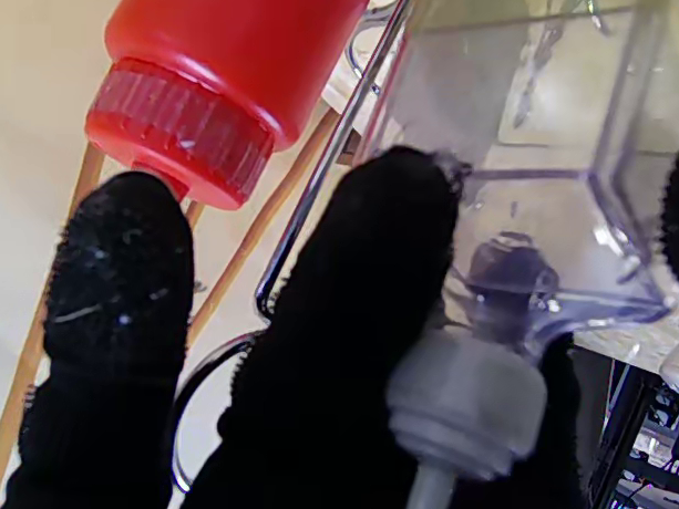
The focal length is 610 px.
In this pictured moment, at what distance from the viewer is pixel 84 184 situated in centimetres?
33.0

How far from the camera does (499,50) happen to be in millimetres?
106

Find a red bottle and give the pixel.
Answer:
(239, 34)

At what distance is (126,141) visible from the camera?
11.4cm

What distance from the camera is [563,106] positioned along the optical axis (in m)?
0.099

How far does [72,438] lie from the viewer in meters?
0.089

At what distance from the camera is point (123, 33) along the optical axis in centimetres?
11.4

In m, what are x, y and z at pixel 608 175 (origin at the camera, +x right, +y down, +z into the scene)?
(0.043, -0.013, 0.095)

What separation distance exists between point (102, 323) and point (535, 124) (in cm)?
7.6

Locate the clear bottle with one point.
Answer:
(548, 137)

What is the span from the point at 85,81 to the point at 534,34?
0.916 feet

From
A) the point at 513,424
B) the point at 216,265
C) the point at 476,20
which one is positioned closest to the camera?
the point at 513,424

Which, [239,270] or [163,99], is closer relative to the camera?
[163,99]

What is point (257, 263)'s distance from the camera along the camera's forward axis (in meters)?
0.425

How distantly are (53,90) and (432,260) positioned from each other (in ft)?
0.931

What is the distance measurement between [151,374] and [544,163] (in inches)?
2.79

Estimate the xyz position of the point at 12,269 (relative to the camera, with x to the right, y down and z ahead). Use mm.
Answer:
(-168, 7, 312)

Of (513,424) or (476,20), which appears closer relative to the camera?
(513,424)

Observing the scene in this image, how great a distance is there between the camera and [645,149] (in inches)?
3.78
